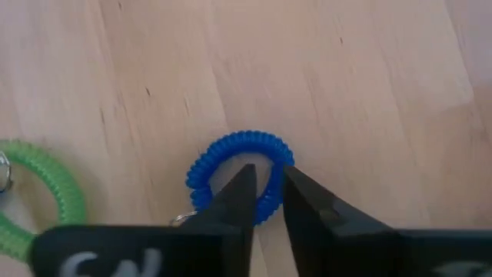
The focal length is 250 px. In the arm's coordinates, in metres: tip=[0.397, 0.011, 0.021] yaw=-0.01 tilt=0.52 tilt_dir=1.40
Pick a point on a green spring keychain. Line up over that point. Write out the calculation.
Green spring keychain: at (36, 197)
Going straight down, the gripper lands at: (266, 181)
Error right in the image ≈ -0.106 m
Error up in the image ≈ -0.007 m
Image right, in the arm's axes = (cos(yaw), sin(yaw)) = (cos(-0.01), sin(-0.01)) = (1.000, -0.010)
Image up, in the arm's axes = (-sin(yaw), cos(yaw)) = (0.010, 1.000)
Move = error right · image right + error up · image up = -0.106 · (1.000, -0.010) + (-0.007) · (0.010, 1.000) = (-0.106, -0.006) m
Goal = tip + move = (0.397, 0.011) + (-0.106, -0.006) = (0.291, 0.005) m
Distance to move = √((-0.106)² + (-0.006)²) = 0.106 m
Lined up before moving (within 0.02 m)? 0.106 ≥ 0.02, so no
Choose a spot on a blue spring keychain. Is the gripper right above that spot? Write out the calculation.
Blue spring keychain: at (247, 141)
Going straight down, the gripper lands at: (266, 181)
Error right in the image ≈ -0.009 m
Error up in the image ≈ 0.018 m
Image right, in the arm's axes = (cos(yaw), sin(yaw)) = (cos(-0.01), sin(-0.01)) = (1.000, -0.010)
Image up, in the arm's axes = (-sin(yaw), cos(yaw)) = (0.010, 1.000)
Move = error right · image right + error up · image up = -0.009 · (1.000, -0.010) + 0.018 · (0.010, 1.000) = (-0.009, 0.018) m
Goal = tip + move = (0.397, 0.011) + (-0.009, 0.018) = (0.388, 0.029) m
Distance to move = √((-0.009)² + 0.018²) = 0.02012 m
Lined up (within 0.02 m)? 0.02012 ≥ 0.02, so no
